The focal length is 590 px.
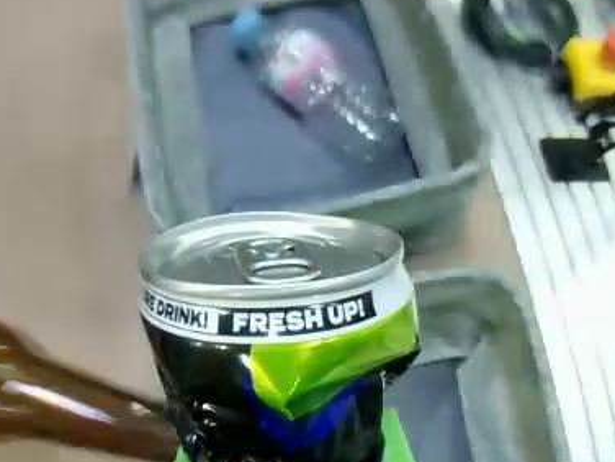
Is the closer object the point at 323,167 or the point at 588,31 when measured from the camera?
the point at 323,167

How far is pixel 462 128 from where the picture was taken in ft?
1.302

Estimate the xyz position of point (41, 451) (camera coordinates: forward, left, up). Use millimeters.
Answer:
(373, 190, -154)

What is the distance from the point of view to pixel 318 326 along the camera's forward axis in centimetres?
10.3

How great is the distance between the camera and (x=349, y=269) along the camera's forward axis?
112mm

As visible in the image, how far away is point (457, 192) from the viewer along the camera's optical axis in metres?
0.373

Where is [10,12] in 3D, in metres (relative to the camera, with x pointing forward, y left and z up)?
(0.558, 0.313, 0.245)

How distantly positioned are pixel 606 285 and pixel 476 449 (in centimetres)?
30.5

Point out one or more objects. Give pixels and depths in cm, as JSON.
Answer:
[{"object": "dented black can", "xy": [277, 389], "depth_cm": 10.4}]

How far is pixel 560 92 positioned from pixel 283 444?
69.5 centimetres

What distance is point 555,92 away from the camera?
68.6 cm

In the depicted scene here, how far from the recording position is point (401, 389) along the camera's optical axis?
15.48 inches

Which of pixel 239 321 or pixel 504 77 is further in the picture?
pixel 504 77

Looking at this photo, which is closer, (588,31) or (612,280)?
(612,280)

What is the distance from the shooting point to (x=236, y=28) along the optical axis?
51.7cm

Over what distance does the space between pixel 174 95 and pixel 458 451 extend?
35.7 centimetres

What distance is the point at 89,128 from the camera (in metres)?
0.490

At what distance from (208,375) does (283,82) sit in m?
0.423
